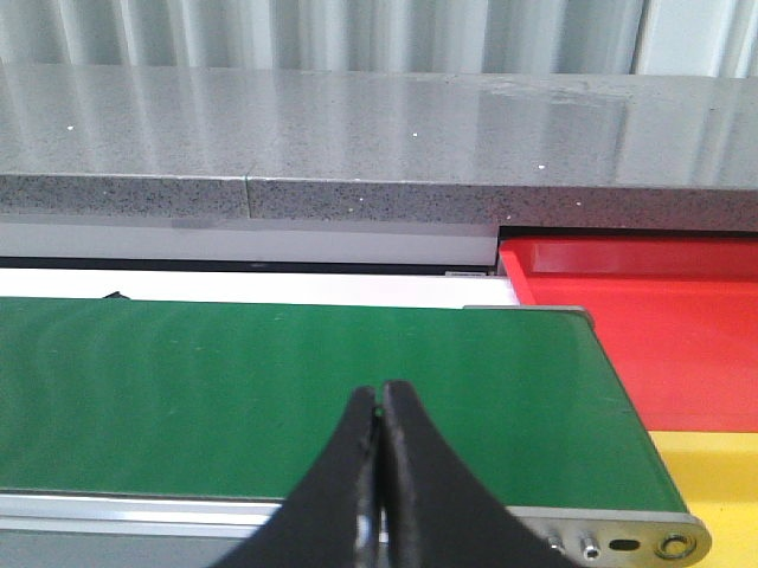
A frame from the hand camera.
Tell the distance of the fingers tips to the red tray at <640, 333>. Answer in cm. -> 40.4
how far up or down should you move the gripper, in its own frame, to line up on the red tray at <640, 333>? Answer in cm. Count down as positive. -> 13.8
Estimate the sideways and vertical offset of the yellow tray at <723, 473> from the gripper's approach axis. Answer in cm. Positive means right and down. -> [18.1, 14.1]
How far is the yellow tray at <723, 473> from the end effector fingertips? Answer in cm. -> 27.8
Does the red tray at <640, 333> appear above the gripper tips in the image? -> yes
